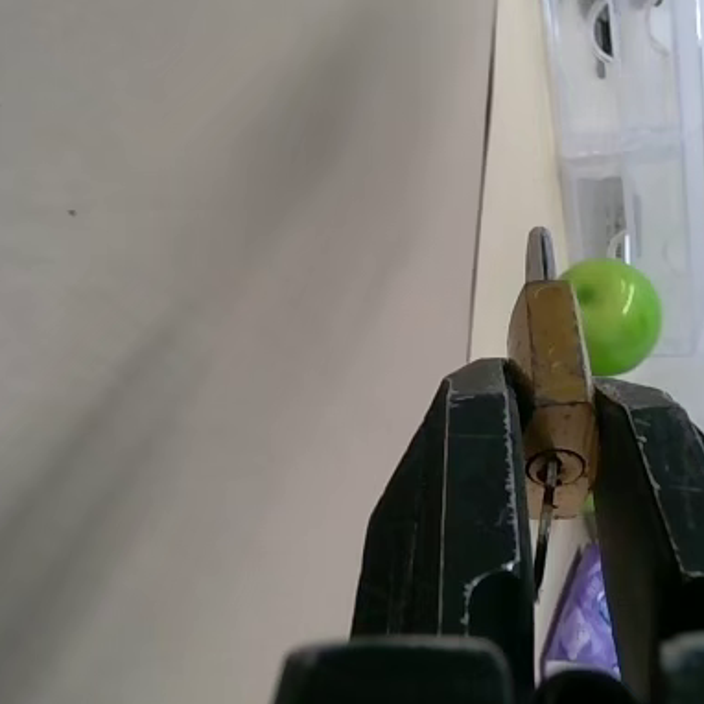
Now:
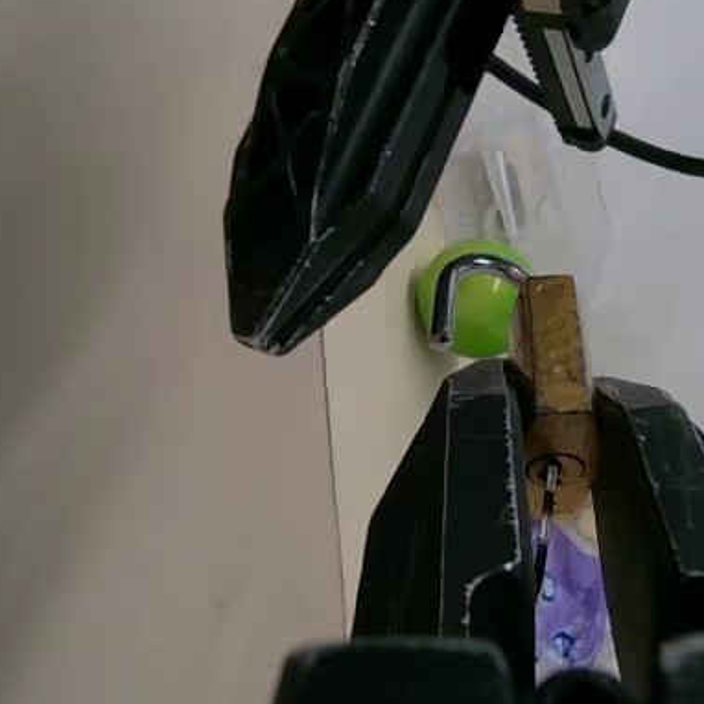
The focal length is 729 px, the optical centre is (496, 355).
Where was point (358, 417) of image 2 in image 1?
hidden
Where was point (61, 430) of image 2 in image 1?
[278, 339]
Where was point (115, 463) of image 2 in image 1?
[311, 384]
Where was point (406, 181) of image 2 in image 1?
moved
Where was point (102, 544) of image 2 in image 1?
[290, 461]
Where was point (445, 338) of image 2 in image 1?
hidden
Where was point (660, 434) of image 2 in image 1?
on the gripper
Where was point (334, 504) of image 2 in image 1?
hidden
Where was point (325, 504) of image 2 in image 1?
hidden
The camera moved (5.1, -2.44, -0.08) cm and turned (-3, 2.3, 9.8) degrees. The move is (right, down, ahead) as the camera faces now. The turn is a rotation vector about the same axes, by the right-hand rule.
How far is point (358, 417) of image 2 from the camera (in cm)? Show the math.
In image 1: hidden, so can't triangulate
Estimated depth ≈ 35.5 cm
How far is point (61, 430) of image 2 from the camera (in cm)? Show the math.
In image 1: (278, 339)
Lens distortion: too large to triangulate
Estimated depth ≈ 19.8 cm
